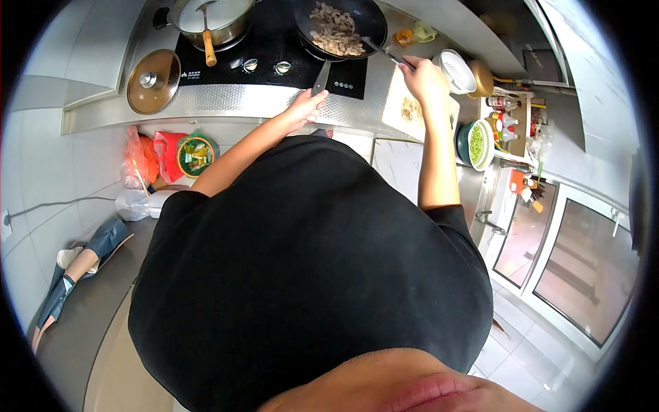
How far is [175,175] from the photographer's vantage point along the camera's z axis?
1132 millimetres

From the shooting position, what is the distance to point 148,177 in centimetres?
98.1

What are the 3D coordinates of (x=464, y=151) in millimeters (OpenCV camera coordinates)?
(689, -241, 831)

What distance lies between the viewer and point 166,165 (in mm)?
1034

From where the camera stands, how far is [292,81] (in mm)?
618

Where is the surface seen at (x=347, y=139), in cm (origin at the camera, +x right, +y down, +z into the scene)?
(24.1, -58.6, 192.4)

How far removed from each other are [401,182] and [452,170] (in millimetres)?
844

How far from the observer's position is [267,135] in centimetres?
42.1

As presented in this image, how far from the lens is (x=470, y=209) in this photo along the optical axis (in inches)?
46.98

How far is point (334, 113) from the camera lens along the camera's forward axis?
701 millimetres

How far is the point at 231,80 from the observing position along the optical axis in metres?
0.58

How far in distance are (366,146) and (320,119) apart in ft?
3.60

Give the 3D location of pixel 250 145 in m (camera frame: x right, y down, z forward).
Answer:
(-0.142, -0.112, 0.393)

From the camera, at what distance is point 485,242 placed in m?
1.09
